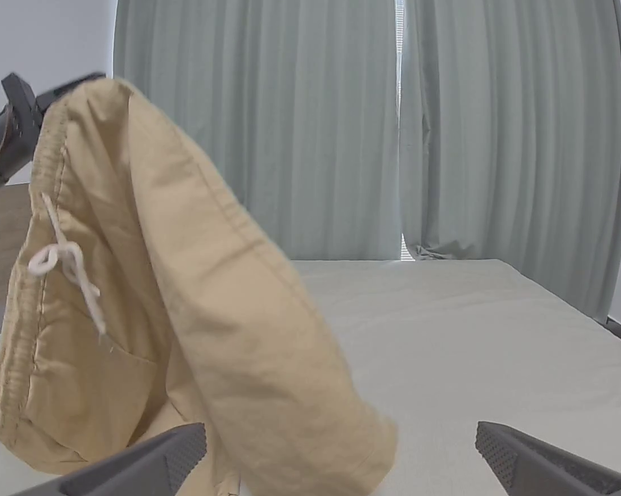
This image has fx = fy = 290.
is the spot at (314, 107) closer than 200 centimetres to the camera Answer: Yes.
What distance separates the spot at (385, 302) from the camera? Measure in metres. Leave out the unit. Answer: 0.904
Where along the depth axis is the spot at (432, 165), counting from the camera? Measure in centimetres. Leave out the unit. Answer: 131.5
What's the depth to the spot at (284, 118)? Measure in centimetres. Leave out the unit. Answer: 136.7
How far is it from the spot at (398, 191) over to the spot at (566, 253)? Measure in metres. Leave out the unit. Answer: 1.003
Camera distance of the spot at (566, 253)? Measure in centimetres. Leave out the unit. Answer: 123.7
